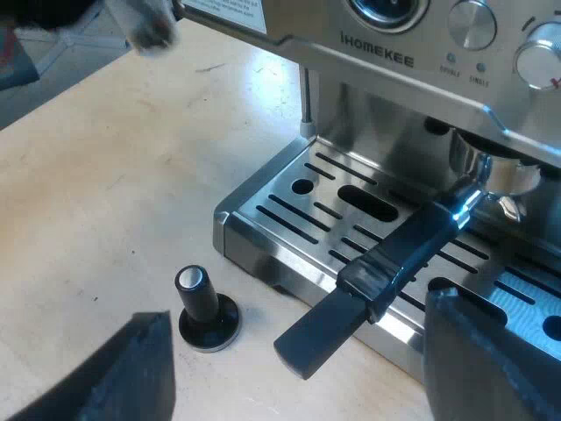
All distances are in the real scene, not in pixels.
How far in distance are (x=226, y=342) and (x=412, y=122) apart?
22.3 centimetres

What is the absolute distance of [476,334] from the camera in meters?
0.093

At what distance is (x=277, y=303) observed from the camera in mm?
452

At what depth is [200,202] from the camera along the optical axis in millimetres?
540

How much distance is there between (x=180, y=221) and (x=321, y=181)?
153 millimetres

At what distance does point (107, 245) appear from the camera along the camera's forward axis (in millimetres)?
515

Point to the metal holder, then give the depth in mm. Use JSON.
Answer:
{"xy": [486, 171], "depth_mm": 294}

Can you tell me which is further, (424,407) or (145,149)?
(145,149)

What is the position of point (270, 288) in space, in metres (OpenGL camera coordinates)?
(-0.016, -0.059, -0.462)

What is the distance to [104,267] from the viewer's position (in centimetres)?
49.9

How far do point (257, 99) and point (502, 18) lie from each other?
18.55 inches

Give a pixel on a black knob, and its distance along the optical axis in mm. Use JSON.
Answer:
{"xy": [206, 309], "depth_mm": 411}

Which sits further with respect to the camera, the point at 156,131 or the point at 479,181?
the point at 156,131

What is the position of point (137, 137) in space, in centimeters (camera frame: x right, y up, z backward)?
(-17.4, 9.6, -61.9)

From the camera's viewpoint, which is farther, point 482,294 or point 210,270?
point 210,270

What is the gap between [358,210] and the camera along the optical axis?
435 mm

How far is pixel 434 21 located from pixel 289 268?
24.4 cm

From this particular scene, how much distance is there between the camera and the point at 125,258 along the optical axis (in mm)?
503

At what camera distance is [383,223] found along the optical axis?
42.4cm

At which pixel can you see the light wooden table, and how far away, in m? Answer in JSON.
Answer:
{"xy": [96, 193], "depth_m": 0.565}
